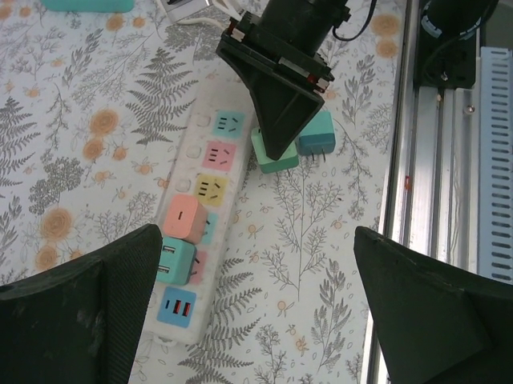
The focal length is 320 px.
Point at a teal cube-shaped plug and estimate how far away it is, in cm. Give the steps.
Pixel: (177, 252)
Endpoints: (172, 283), (180, 239)
Size in the image = √((180 − 172)² + (283 − 239)²) = 45 px
Actual size ≈ 3.9 cm
Distance = focal length × actual size / size in the image = 320 × 3.9 / 45 = 27.7 cm
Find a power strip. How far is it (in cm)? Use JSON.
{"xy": [214, 150], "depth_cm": 36.3}
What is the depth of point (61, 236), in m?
0.381
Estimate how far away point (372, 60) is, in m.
0.415
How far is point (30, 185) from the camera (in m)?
0.408
